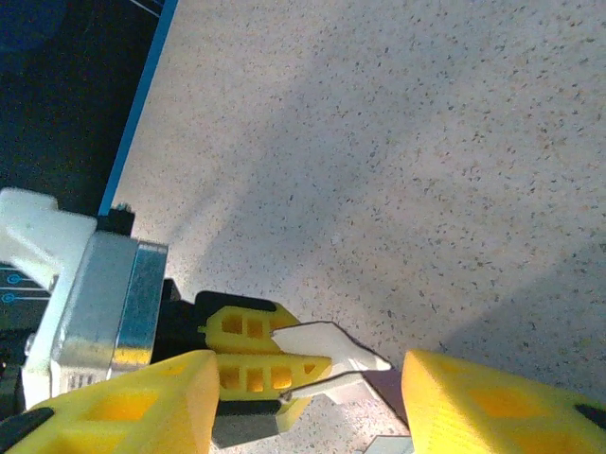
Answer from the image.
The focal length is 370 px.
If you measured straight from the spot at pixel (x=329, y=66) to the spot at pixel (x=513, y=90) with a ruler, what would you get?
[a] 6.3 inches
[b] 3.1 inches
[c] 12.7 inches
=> a
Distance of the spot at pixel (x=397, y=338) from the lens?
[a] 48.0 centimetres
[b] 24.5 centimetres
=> b
